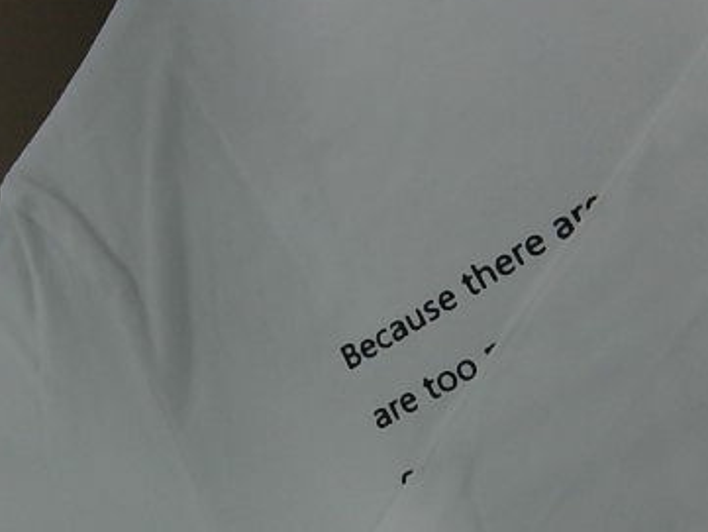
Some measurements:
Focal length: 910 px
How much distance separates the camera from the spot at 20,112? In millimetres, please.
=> 388
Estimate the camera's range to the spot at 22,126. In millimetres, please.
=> 387
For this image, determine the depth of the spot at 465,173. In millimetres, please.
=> 302
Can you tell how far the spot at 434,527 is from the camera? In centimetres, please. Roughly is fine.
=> 30
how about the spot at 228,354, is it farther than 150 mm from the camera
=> yes
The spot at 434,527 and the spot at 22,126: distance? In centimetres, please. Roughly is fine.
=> 24
